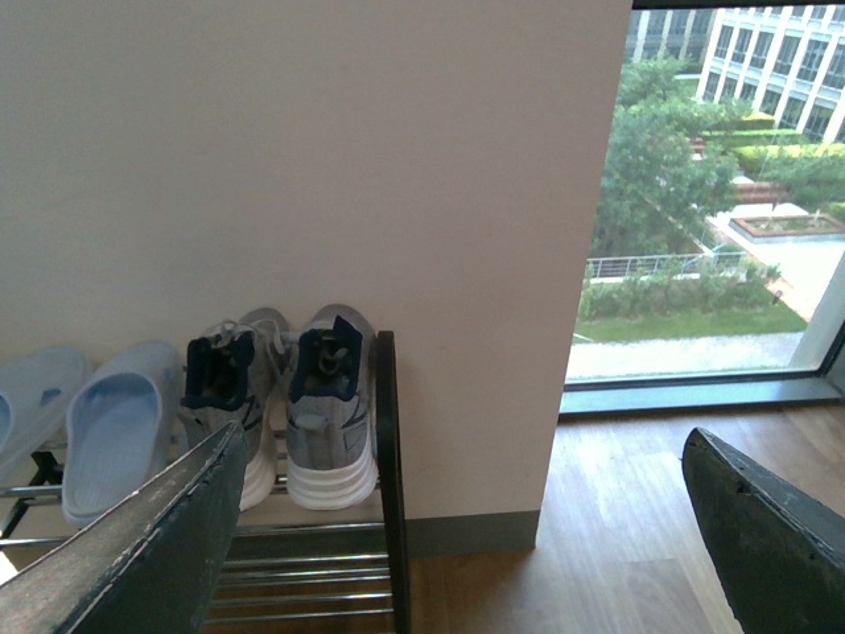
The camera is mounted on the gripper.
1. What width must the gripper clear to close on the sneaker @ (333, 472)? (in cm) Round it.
approx. 7 cm
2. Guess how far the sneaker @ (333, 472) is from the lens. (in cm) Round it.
approx. 49 cm
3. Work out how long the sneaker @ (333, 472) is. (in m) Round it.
approx. 0.20 m
